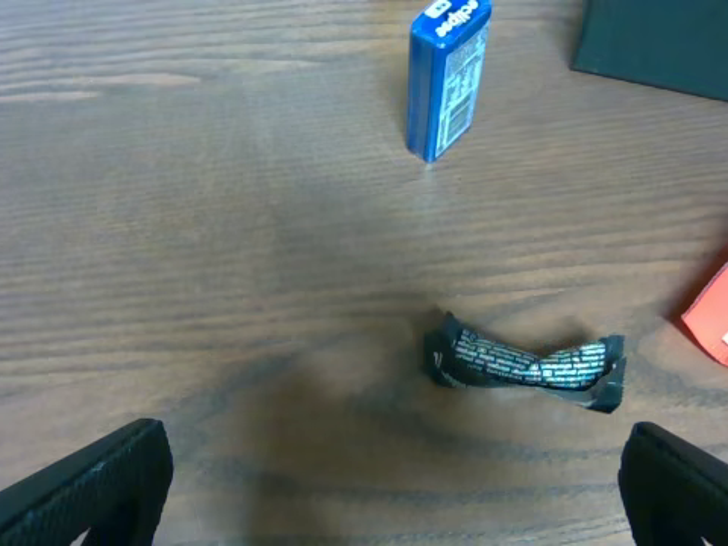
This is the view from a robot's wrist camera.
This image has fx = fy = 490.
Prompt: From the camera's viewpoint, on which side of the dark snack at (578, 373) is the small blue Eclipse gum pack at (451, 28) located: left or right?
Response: left

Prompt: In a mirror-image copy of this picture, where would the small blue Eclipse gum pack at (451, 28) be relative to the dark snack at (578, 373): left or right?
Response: right

